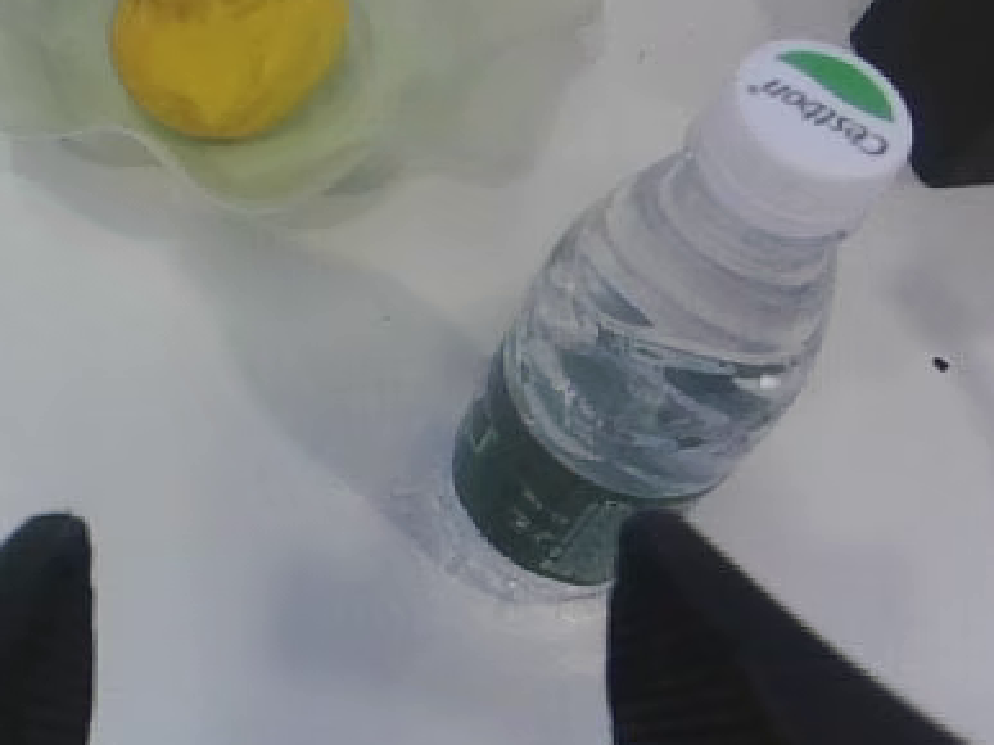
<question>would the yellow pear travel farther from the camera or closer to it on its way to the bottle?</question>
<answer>closer</answer>
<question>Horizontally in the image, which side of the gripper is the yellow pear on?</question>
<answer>left</answer>
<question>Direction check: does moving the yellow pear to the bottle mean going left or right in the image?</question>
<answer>right</answer>
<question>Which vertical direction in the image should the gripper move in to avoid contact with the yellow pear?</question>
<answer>down</answer>
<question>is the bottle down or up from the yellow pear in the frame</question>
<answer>down</answer>
